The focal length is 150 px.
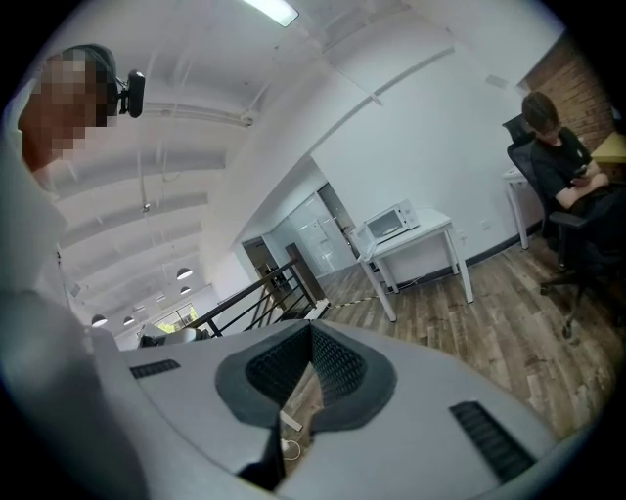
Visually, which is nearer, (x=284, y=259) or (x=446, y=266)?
(x=446, y=266)

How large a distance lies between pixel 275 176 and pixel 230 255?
3.362m

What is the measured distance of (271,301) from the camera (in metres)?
3.518

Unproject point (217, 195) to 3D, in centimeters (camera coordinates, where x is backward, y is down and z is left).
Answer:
(-323.5, -133.5, 236.6)

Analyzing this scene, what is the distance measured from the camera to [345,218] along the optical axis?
392.9 centimetres

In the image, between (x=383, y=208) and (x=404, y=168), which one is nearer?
(x=404, y=168)

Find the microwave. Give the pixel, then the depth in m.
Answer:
(390, 222), 1.232 m

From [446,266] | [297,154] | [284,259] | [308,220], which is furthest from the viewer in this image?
[284,259]

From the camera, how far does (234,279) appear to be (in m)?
4.860

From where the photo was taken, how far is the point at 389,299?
1713 millimetres

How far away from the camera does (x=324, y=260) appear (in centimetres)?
471.1

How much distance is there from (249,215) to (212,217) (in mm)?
1951

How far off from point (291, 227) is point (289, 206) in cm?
72.2

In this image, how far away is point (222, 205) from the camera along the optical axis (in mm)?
3241

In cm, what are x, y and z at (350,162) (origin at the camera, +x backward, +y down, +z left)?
(-153.3, -99.4, -44.5)

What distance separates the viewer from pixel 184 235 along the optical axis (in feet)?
12.939

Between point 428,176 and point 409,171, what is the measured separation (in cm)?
20.5

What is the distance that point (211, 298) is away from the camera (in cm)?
595.9
